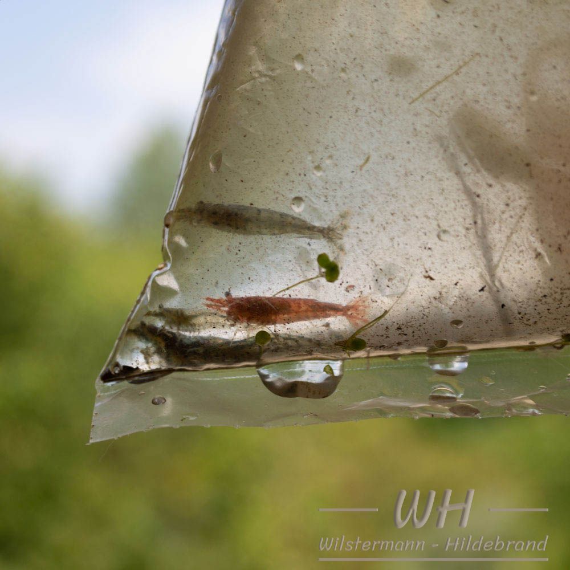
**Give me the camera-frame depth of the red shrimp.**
11.5 cm or so.

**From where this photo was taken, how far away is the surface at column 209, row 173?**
It's about 11.5 cm away.

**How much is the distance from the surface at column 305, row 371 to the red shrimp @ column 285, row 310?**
Straight line: 1.1 cm.

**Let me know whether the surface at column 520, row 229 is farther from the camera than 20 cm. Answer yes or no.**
no

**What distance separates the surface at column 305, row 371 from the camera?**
The camera is 12.1 cm from the surface at column 305, row 371.

